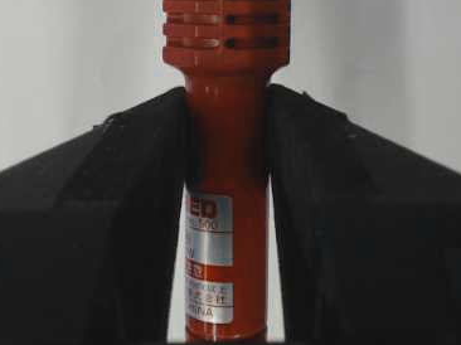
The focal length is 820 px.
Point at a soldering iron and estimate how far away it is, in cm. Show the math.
Pixel: (224, 132)
Endpoints: (163, 48), (289, 48)
Size in pixels = 289 - 163 = 126 px
Actual size ≈ 2.4 cm
Depth = focal length * actual size / size in pixels = 820 * 2.4 / 126 = 15.6 cm
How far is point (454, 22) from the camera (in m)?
0.224
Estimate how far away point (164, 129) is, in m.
0.124
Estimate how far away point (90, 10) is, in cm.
20.8
